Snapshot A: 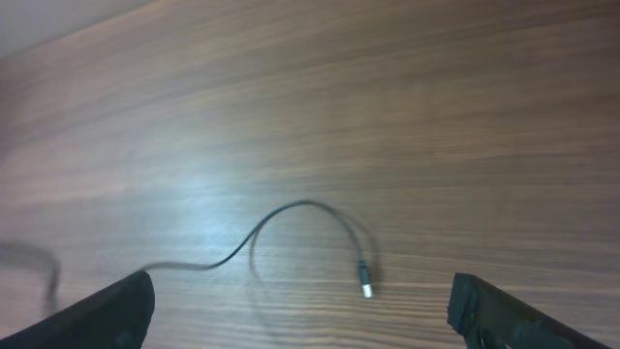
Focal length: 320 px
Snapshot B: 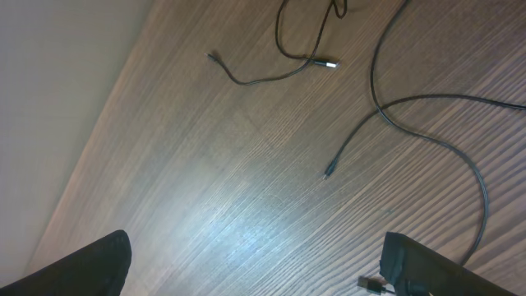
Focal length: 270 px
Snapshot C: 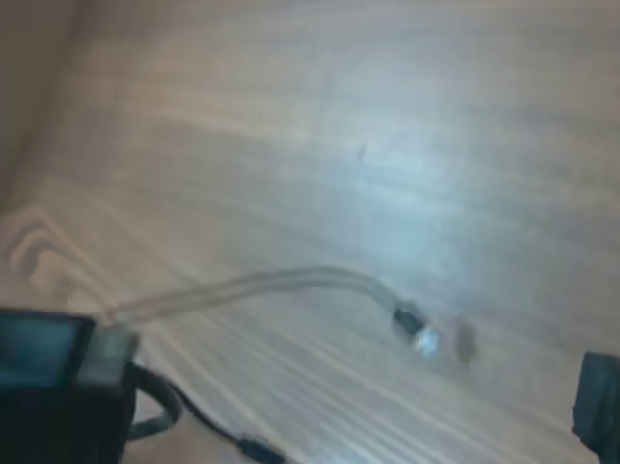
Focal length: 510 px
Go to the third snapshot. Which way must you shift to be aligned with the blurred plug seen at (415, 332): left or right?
Right, judging by the image.
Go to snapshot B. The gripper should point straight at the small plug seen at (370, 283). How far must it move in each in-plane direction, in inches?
Roughly 5.7in right and 9.4in down.
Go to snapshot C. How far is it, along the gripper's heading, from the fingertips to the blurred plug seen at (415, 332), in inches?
About 8.0in.
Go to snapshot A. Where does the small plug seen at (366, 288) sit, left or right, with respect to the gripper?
It's right for the small plug seen at (366, 288).
